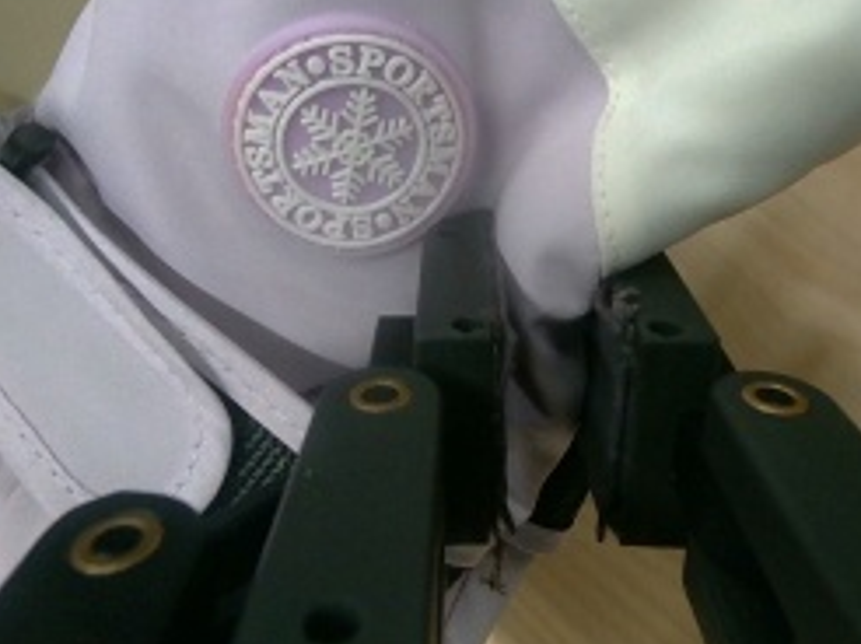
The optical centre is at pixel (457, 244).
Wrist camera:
**Can you work out the 3D position of the glove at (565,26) relative to the camera? Please use x right, y down, z forward and give the numbers in m.**
(0.013, -0.025, 0.089)

**so where's the round snowflake badge relative to the camera? x, y, z please, in m, axes x right, y down, z forward.**
(-0.013, -0.016, 0.092)

